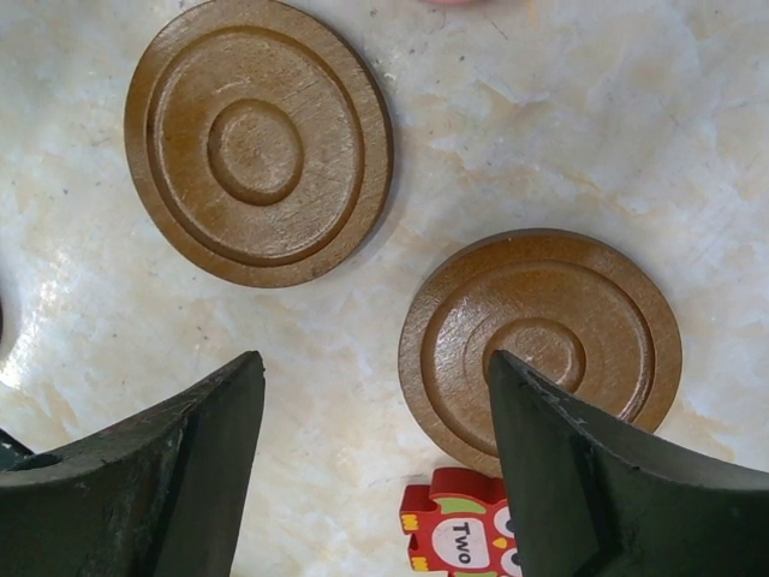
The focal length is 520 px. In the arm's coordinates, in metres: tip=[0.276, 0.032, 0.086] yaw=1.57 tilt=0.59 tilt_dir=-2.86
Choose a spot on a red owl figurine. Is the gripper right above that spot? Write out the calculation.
Red owl figurine: pixel (457, 535)
Going straight down, the gripper lands at: (410, 288)
Offset right in the image ≈ 0.026 m
Offset up in the image ≈ -0.112 m
Image right, in the arm's axes = (cos(yaw), sin(yaw)) = (cos(1.57), sin(1.57)) = (0.001, 1.000)
Image up, in the arm's axes = (-sin(yaw), cos(yaw)) = (-1.000, 0.001)
Move = offset right · image right + offset up · image up = 0.026 · (0.001, 1.000) + (-0.112) · (-1.000, 0.001) = (0.112, 0.026) m
Goal = tip + move = (0.276, 0.032) + (0.112, 0.026) = (0.388, 0.058) m
Distance to move = √(0.112² + 0.026²) = 0.115 m
Lined up (within 0.02 m)? 0.115 ≥ 0.02, so no
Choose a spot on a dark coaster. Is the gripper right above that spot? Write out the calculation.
Dark coaster: pixel (553, 313)
Going straight down, the gripper lands at: (410, 288)
Offset right in the image ≈ 0.057 m
Offset up in the image ≈ -0.003 m
Image right, in the arm's axes = (cos(yaw), sin(yaw)) = (cos(1.57), sin(1.57)) = (0.001, 1.000)
Image up, in the arm's axes = (-sin(yaw), cos(yaw)) = (-1.000, 0.001)
Move = offset right · image right + offset up · image up = 0.057 · (0.001, 1.000) + (-0.003) · (-1.000, 0.001) = (0.003, 0.057) m
Goal = tip + move = (0.276, 0.032) + (0.003, 0.057) = (0.279, 0.089) m
Distance to move = √(0.003² + 0.057²) = 0.057 m
Lined up (within 0.02 m)? 0.057 ≥ 0.02, so no
